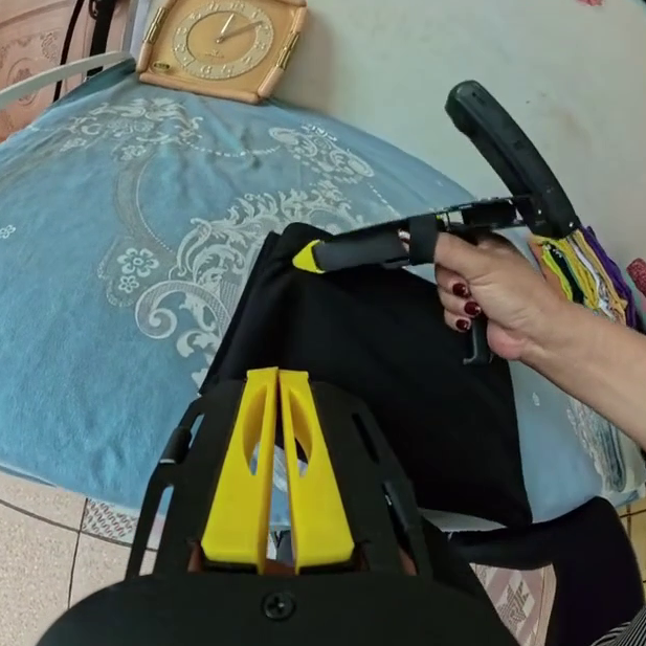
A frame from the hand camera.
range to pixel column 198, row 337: 24.3cm.
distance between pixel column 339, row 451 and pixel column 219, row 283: 24.9cm.
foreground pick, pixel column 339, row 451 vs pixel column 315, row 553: Pixel column 315, row 553.
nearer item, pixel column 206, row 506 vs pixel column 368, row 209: Pixel column 206, row 506.
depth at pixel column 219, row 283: 28.9cm.
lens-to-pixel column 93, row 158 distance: 33.9cm.
